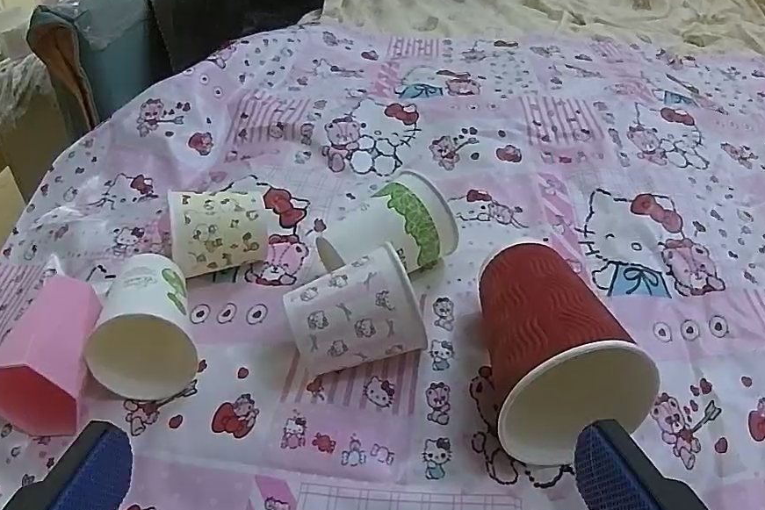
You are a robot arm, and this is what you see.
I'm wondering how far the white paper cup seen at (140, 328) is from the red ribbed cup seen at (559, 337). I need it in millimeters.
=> 228 millimeters
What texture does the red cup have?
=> Wavy ridges
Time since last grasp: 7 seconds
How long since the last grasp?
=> It has been 7 seconds since the last grasp.
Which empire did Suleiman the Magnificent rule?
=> The Ottoman Empire
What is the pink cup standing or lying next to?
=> A white cup with green leaves
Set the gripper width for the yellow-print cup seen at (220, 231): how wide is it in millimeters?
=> 69 millimeters
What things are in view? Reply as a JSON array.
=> ["red cup", "pink cup", "paper cups", "patterned cloth", "gripper fingers"]
